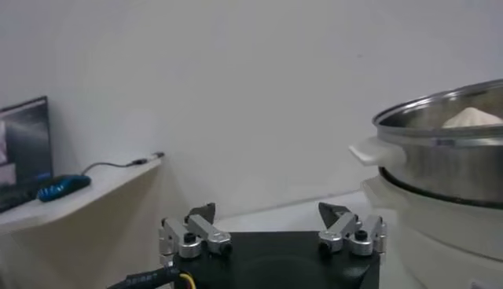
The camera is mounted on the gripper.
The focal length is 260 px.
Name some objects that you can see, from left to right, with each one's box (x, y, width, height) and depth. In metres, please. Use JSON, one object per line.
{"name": "black laptop", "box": [0, 97, 53, 115], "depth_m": 0.662}
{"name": "blue computer mouse", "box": [37, 175, 54, 27], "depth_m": 0.484}
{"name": "black usb cable", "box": [81, 152, 84, 23], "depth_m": 0.699}
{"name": "white electric steamer pot", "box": [350, 80, 153, 209], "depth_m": 0.253}
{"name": "white steamed bun", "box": [442, 107, 61, 21], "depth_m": 0.352}

